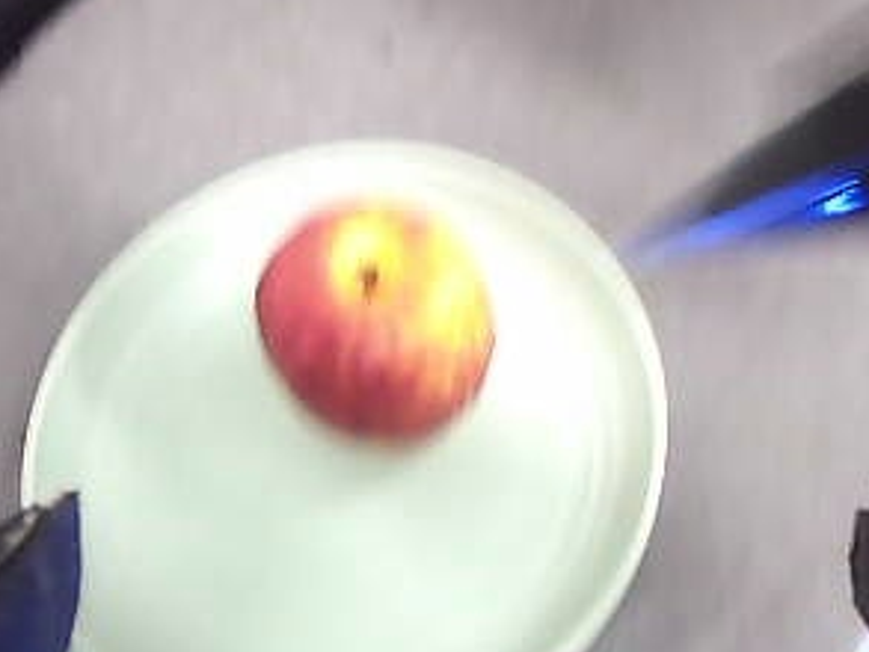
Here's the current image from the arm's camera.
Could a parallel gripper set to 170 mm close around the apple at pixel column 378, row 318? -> yes
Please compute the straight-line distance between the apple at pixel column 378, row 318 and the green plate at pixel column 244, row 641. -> about 113 mm
